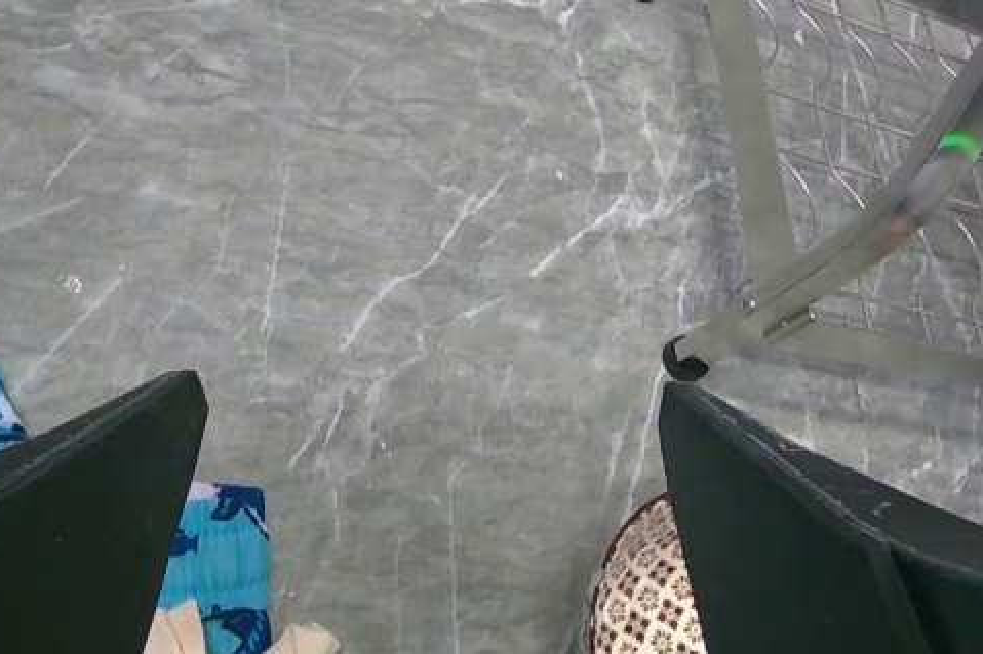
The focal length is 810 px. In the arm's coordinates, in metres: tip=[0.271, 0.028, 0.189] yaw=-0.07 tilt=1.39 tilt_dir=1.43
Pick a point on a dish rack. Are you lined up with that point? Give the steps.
Dish rack: at (743, 68)
Going straight down, the gripper lands at: (284, 565)
Offset right in the image ≈ 0.196 m
Offset up in the image ≈ 0.248 m
Image right, in the arm's axes = (cos(yaw), sin(yaw)) = (cos(-0.07), sin(-0.07)) = (0.998, -0.070)
Image up, in the arm's axes = (-sin(yaw), cos(yaw)) = (0.070, 0.998)
Move = offset right × image right + offset up × image up = 0.196 × (0.998, -0.070) + 0.248 × (0.070, 0.998) = (0.213, 0.234) m
New position = tip + move = (0.271, 0.028) + (0.213, 0.234) = (0.484, 0.262) m
Distance to move = √(0.213² + 0.234²) = 0.316 m
Lined up (within 0.02 m)? 0.316 ≥ 0.02, so no
